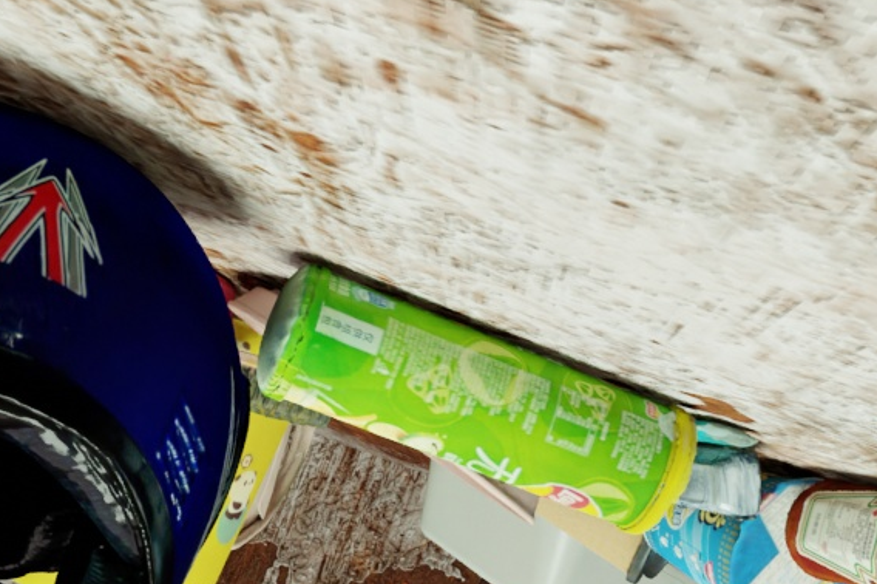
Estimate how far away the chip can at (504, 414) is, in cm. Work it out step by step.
Edge pixels: (266, 320), (690, 478)
Real span across the line of sight ≈ 22.9 cm
Span in the image = √((690 − 266)² + (478 − 320)²) = 452 px
Focal length ≈ 1420 px
Depth = focal length × real span / span in the image = 1420 × 22.9 / 452 = 71.9 cm
